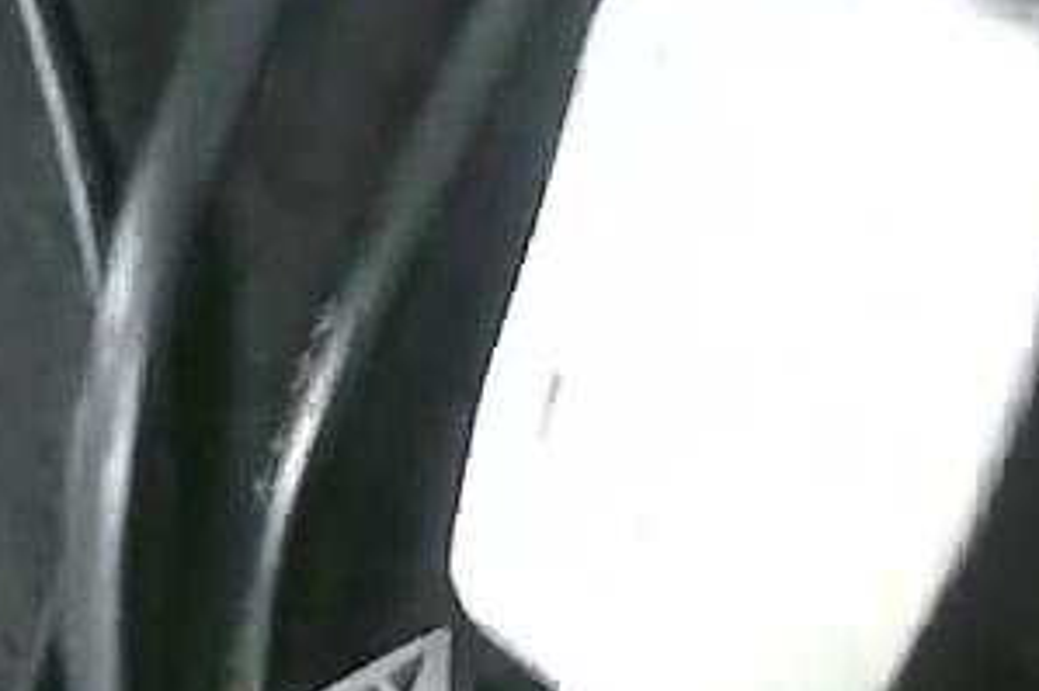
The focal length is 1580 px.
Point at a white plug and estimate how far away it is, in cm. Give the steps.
Pixel: (839, 154)
Edge pixels: (520, 274), (999, 460)
Span in pixels = √((999 - 520)² + (460 - 274)²) = 514 px
Actual span ≈ 3.7 cm
Distance from the camera = focal length · actual span / span in pixels = 1580 · 3.7 / 514 = 11.4 cm
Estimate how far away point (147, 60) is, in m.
0.123
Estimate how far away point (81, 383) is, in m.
0.126
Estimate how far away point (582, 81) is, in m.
0.117
